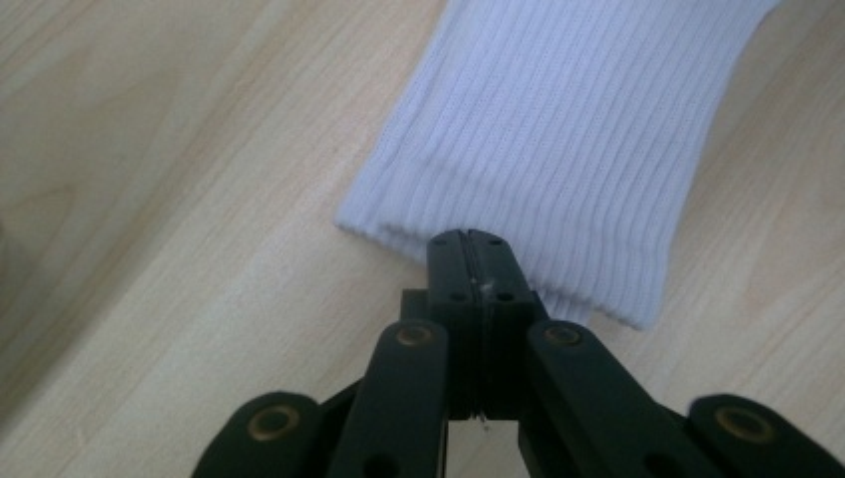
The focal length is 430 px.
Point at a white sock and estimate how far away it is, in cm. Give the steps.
Pixel: (539, 148)
Opposite edges: (418, 64), (694, 169)
Span in the image = sqrt((694 - 418)^2 + (169 - 64)^2) = 295 px
True span ≈ 7.9 cm
Depth = focal length * true span / span in the image = 430 * 7.9 / 295 = 11.5 cm
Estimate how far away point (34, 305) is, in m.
0.114
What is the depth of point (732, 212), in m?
0.126
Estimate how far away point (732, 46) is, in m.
0.126
